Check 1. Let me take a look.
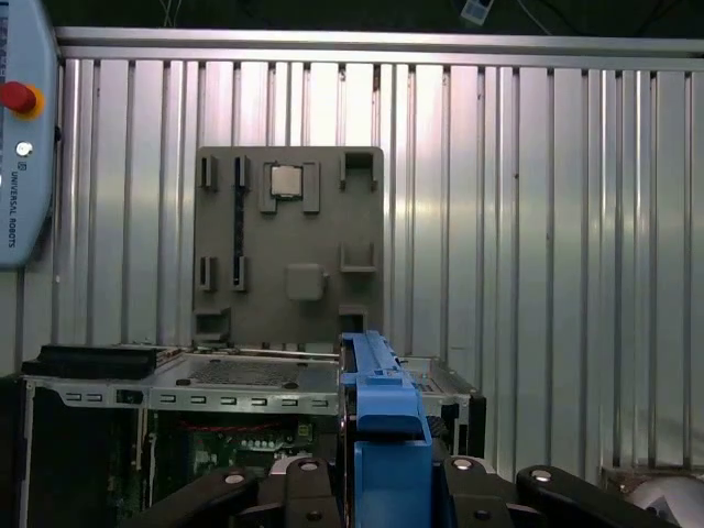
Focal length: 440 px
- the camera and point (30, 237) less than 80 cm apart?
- yes
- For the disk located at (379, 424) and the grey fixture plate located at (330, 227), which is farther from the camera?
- the grey fixture plate
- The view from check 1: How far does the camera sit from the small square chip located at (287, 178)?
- roughly 47.6 cm
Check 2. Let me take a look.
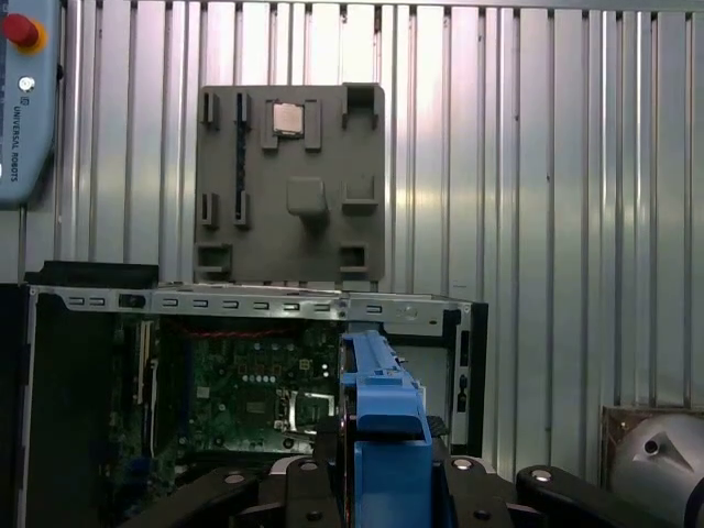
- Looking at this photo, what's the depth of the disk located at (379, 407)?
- roughly 12.3 cm
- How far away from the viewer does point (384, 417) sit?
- roughly 12.1 cm
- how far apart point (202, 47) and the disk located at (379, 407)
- roughly 50.8 cm
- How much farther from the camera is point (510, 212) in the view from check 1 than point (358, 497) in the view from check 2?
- 37.9 cm
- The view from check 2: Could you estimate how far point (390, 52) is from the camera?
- roughly 49.9 cm
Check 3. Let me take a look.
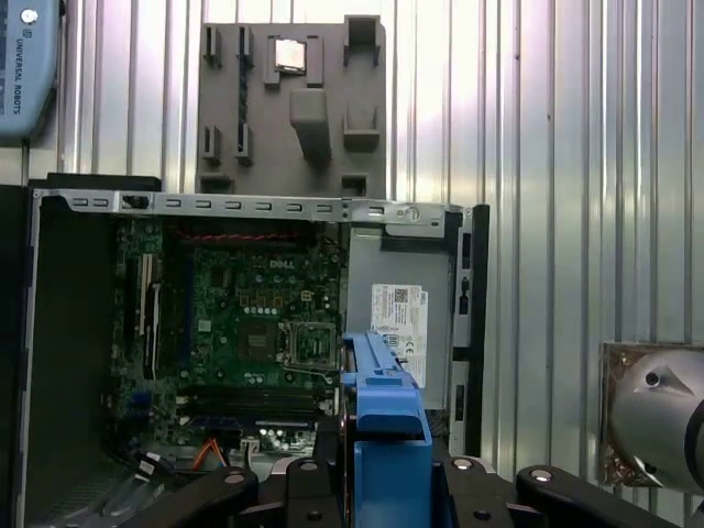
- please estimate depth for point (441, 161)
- roughly 49.5 cm
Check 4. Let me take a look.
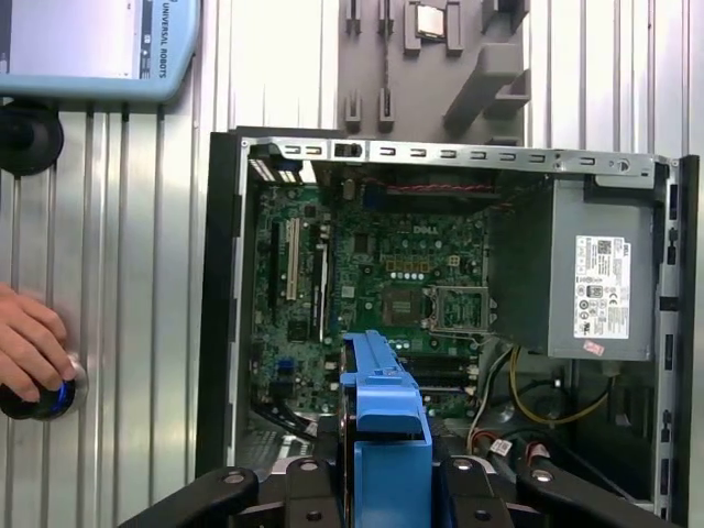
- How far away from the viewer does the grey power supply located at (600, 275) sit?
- roughly 32.9 cm
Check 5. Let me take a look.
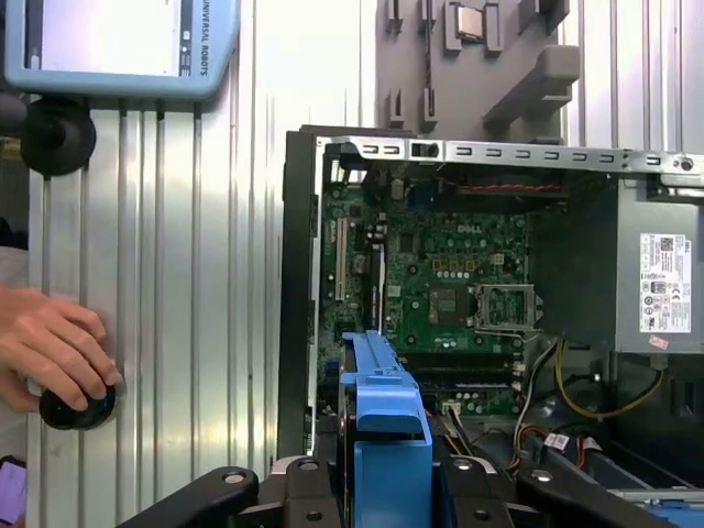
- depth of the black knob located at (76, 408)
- roughly 39.9 cm
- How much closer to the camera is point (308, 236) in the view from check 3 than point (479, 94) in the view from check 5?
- 13.1 cm
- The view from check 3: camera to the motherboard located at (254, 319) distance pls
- roughly 46.8 cm
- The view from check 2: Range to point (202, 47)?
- roughly 49.7 cm
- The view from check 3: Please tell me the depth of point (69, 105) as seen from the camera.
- roughly 49.3 cm
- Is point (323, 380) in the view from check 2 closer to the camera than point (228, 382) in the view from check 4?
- no
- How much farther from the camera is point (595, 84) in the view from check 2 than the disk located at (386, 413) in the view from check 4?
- 37.8 cm
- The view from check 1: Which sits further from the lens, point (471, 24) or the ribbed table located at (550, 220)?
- point (471, 24)
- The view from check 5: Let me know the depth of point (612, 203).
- roughly 34.5 cm
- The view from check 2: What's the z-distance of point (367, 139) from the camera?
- roughly 48.6 cm
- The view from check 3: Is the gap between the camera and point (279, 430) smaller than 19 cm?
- no
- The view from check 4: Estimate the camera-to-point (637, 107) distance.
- roughly 49.6 cm
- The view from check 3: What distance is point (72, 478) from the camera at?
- roughly 39.0 cm
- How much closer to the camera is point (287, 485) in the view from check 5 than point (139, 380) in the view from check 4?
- 37.9 cm
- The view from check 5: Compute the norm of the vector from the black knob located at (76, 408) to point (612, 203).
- roughly 49.9 cm
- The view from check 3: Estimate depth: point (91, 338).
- roughly 42.0 cm
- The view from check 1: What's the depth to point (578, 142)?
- roughly 49.8 cm
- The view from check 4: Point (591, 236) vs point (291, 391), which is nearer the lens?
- point (591, 236)
